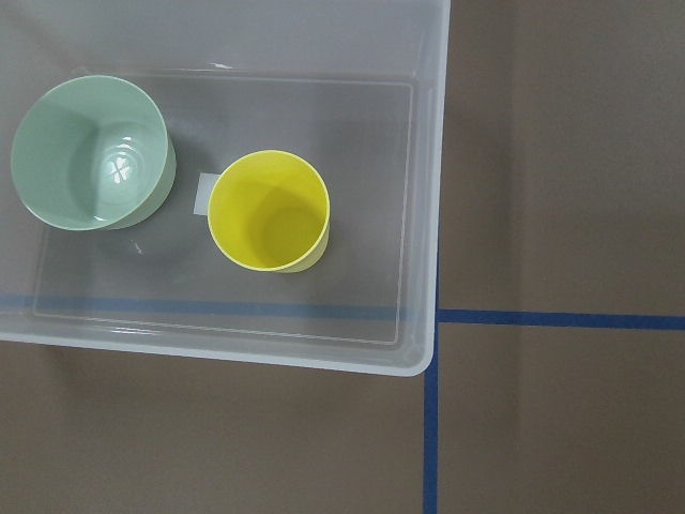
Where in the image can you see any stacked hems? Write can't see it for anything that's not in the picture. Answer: can't see it
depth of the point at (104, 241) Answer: 401 millimetres
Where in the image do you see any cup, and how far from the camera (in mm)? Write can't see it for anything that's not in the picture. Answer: (270, 210), 383 millimetres
